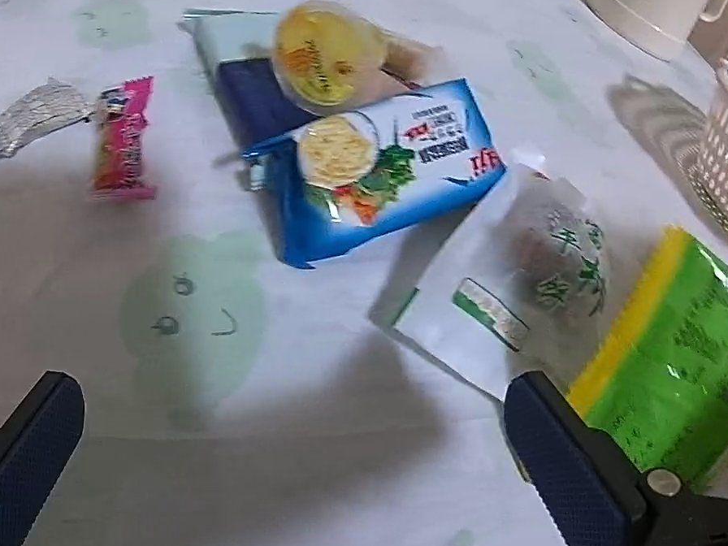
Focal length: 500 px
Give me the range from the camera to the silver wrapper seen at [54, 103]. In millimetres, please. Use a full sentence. From the viewpoint of this photo, the silver wrapper seen at [54, 103] is 185 mm away.
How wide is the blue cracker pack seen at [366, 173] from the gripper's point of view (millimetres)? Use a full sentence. A gripper closing on the blue cracker pack seen at [366, 173] needs an opening of about 42 mm.
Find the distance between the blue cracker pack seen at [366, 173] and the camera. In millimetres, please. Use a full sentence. The blue cracker pack seen at [366, 173] is at a depth of 162 mm.
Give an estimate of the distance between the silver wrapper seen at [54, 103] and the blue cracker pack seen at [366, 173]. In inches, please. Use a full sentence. distance from the silver wrapper seen at [54, 103] to the blue cracker pack seen at [366, 173] is roughly 5.1 in
